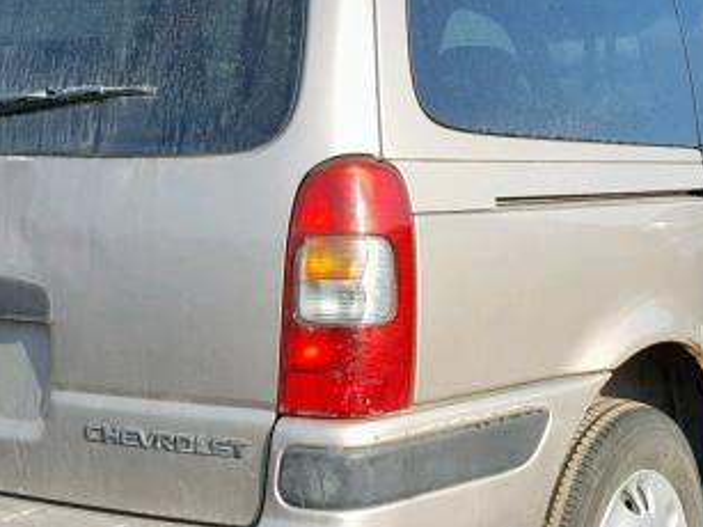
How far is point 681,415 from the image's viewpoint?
353 centimetres

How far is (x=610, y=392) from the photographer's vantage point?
325 cm

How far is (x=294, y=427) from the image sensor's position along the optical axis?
2409 millimetres

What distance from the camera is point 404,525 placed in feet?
8.06

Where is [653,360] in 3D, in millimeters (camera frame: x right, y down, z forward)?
(712, 229, 3372)

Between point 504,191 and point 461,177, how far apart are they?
0.41 feet

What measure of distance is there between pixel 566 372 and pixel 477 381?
29cm

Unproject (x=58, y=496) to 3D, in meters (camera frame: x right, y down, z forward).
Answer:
(-0.53, 0.42, 2.62)

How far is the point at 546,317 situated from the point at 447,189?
1.21 ft

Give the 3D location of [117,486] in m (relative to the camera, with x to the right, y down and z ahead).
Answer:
(-0.41, 0.39, 2.56)

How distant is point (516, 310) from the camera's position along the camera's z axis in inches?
106

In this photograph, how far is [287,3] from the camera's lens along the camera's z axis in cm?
253

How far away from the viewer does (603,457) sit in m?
2.91

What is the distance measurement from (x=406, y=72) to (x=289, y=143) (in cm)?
27

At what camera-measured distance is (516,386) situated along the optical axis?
8.87ft

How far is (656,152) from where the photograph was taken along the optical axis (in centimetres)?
321

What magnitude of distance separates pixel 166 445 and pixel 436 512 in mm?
484

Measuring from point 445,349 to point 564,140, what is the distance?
614mm
